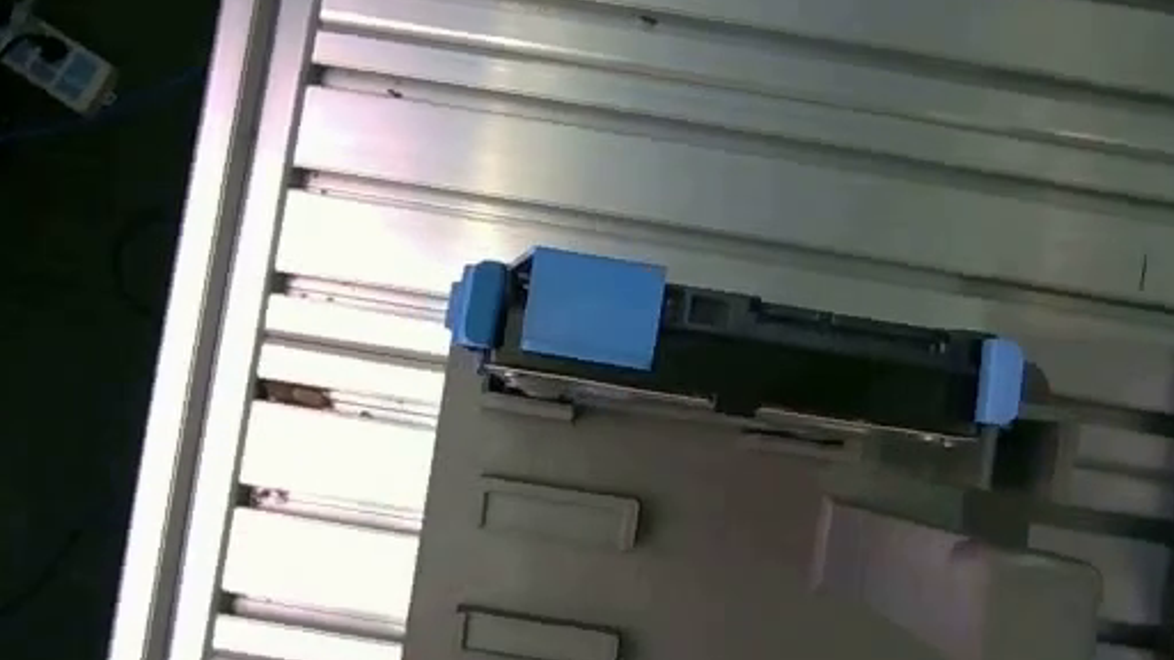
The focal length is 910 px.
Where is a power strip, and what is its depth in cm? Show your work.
Location: (28, 35)
Edge pixels: (12, 72), (44, 22)
Size in the image = √((44 − 12)² + (72 − 22)²) = 59 px
Real size ≈ 7.4 cm
Depth = focal length × real size ÷ size in the image = 910 × 7.4 ÷ 59 = 114.1 cm
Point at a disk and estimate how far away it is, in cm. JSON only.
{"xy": [725, 351], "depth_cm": 18.1}
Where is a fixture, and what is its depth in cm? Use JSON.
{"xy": [716, 590], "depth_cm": 32.6}
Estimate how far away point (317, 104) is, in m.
0.339
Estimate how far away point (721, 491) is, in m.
0.326
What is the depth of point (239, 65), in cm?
33.8
